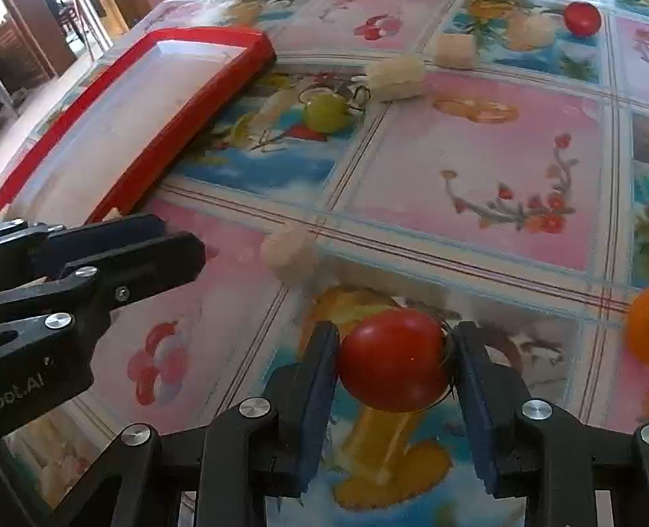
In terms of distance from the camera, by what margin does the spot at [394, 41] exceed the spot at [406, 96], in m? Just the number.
0.048
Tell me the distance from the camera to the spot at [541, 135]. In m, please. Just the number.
0.194
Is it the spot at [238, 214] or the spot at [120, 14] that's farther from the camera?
spot at [120, 14]
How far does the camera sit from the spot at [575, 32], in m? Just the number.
0.225
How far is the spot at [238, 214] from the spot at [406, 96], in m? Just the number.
0.122
